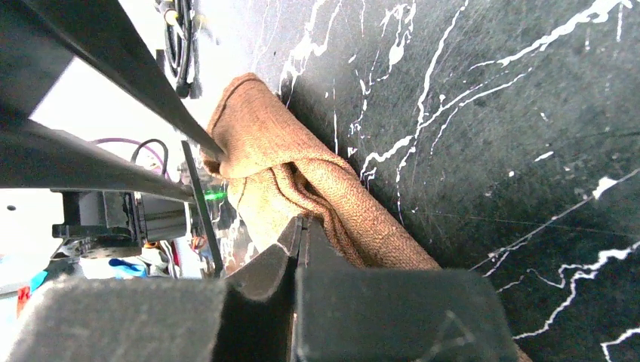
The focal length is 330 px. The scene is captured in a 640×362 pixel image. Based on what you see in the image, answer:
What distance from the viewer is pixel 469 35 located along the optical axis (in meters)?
0.085

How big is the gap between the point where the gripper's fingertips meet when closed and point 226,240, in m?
0.193

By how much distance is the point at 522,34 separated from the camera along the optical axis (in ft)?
0.245

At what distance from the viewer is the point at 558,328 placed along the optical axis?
7.5cm

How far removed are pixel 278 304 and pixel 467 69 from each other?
0.076 m

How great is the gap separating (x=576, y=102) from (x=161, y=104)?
0.135m

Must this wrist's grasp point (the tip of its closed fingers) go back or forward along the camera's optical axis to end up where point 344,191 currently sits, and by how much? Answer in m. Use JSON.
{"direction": "back", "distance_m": 0.023}

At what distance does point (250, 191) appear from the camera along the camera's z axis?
17.9 centimetres

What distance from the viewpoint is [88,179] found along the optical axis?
0.403 ft

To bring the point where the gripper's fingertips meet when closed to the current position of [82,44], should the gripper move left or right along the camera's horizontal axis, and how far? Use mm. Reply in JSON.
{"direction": "left", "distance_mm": 61}

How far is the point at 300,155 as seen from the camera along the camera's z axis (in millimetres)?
137

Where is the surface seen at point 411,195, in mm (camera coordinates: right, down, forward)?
(30, 4, 109)

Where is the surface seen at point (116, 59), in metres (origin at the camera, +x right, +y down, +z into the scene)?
(-0.067, -0.041, 0.107)

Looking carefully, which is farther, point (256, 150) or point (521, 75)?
point (256, 150)

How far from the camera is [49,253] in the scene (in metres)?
0.304

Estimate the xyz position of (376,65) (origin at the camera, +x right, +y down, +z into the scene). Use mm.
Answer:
(20, -42, 116)

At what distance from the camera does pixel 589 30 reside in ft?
0.212

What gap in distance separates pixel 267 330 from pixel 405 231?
0.070 m

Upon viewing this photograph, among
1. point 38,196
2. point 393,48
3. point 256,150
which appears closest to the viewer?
point 393,48

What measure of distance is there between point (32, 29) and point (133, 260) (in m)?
0.645

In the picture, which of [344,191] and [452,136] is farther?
[344,191]

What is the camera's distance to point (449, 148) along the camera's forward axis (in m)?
0.095

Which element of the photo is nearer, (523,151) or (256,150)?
(523,151)

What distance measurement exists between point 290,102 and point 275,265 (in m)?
0.109

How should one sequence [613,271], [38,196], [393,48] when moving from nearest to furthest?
[613,271], [393,48], [38,196]

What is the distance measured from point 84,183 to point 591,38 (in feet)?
0.514

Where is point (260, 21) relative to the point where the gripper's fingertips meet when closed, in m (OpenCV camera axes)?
(-0.028, -0.116, 0.046)
